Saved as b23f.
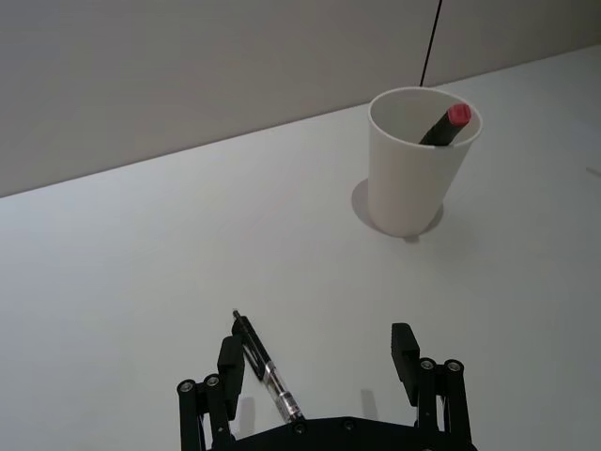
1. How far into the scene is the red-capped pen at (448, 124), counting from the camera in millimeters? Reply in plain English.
Somewhere near 235 mm.
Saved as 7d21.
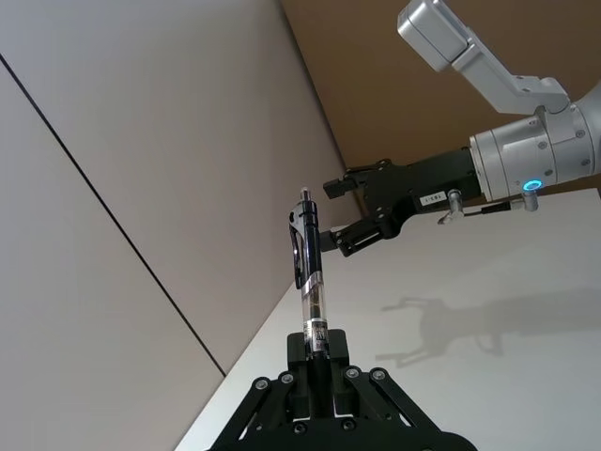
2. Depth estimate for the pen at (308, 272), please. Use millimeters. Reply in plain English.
Depth: 179 mm.
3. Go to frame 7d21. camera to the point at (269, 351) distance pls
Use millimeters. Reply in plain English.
Depth: 566 mm.
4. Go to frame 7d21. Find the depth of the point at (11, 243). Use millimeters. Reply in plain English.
Around 369 mm.
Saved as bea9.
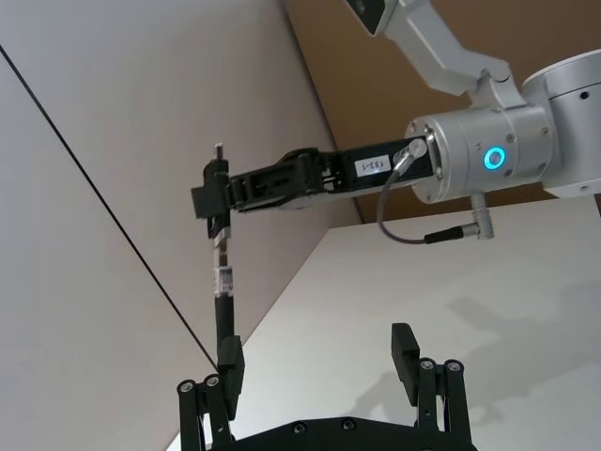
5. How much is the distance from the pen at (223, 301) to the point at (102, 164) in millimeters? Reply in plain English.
I get 329 mm.
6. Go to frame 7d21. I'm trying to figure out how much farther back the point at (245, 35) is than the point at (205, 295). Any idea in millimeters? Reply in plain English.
130 mm.
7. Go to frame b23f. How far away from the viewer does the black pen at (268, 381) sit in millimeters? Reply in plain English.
Roughly 255 mm.
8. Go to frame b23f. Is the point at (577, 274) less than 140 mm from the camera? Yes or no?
No
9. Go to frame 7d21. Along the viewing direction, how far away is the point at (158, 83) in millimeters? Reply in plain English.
The camera is 526 mm from the point at (158, 83).
